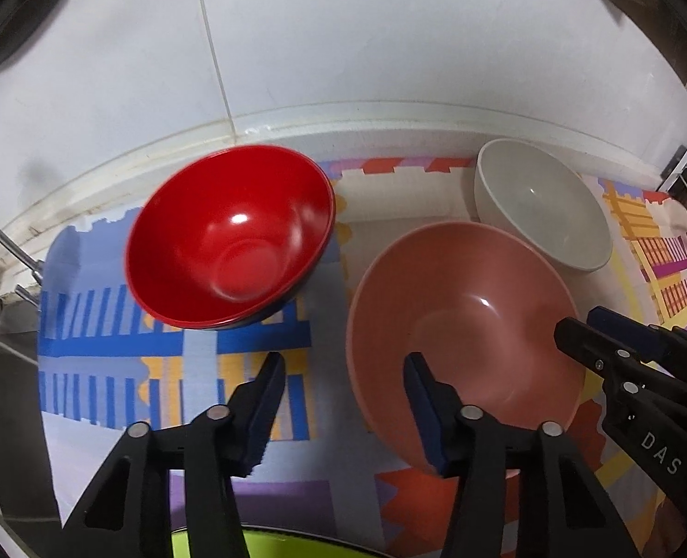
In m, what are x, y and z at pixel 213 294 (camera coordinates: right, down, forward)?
(-0.079, 0.009, 0.160)

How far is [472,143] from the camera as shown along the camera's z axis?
21.5 cm

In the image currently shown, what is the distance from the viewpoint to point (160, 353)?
0.507ft

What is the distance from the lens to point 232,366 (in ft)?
0.50

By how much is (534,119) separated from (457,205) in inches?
5.61

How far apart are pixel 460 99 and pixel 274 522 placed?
325 mm

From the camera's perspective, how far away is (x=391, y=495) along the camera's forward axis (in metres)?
0.12

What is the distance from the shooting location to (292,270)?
6.37 inches

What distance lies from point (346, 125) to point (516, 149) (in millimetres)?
140

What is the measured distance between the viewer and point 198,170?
0.15 meters

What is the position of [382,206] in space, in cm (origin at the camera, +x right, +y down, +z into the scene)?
(2.8, -5.3, 20.3)

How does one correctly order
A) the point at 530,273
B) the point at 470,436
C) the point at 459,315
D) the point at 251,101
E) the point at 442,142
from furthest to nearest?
the point at 442,142 → the point at 251,101 → the point at 459,315 → the point at 530,273 → the point at 470,436

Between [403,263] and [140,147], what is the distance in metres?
0.23

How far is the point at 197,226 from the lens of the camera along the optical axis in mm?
164

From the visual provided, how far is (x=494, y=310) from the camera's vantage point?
0.15 metres

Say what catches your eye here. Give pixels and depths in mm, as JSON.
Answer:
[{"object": "red bowl", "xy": [231, 235], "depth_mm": 174}]

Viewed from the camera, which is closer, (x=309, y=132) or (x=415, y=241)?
(x=415, y=241)

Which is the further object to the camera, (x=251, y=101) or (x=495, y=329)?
(x=251, y=101)
